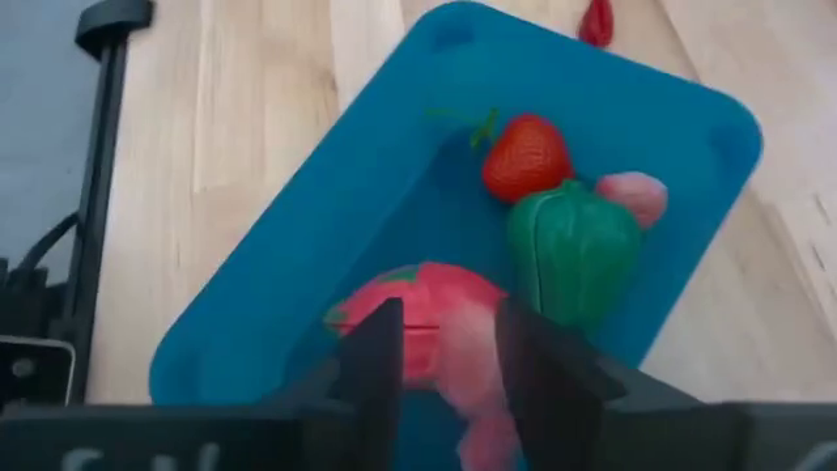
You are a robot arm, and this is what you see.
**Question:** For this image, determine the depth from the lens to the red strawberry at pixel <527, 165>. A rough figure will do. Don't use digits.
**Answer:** One hundred seventy-four millimetres.

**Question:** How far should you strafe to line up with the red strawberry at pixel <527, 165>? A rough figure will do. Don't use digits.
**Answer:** Right: thirty-five millimetres.

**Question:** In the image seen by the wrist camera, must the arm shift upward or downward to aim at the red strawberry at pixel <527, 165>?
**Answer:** Up.

